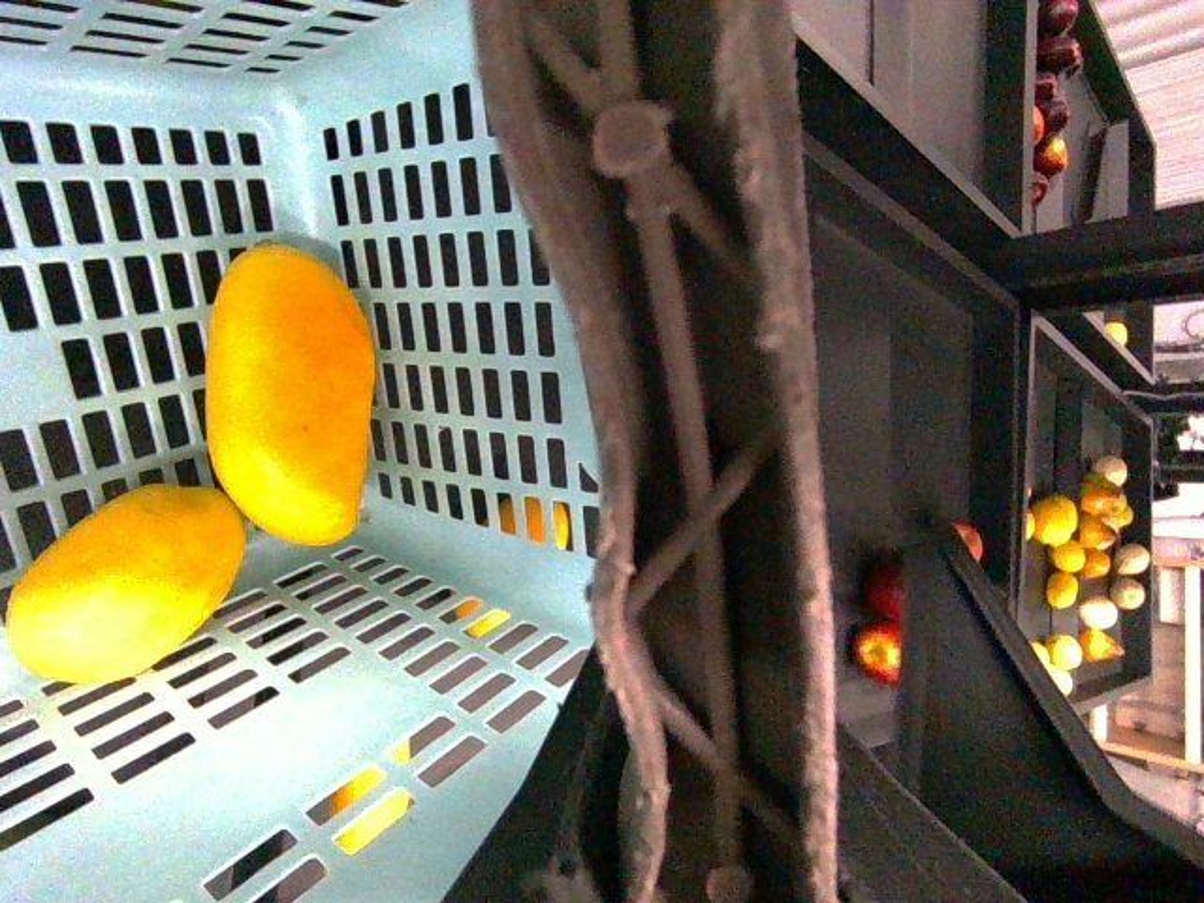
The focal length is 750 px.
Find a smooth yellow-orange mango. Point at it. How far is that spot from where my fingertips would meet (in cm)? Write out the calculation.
Where the fingertips would meet: pixel (676, 597), depth ≈ 10.2 cm
Smooth yellow-orange mango: pixel (290, 339), depth ≈ 26.8 cm
Ahead = object depth − fingertip depth = 26.8 − 10.2 = 16.6 cm
Right of the fingertips ≈ -12.1 cm
Down from the fingertips ≈ -6.2 cm
Distance = √(ahead² + right² + down²) = √(16.6² + (-12.1)² + (-6.2)²) = 21.5 cm
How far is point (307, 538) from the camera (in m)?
0.286
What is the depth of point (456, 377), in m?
0.291
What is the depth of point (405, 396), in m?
0.310
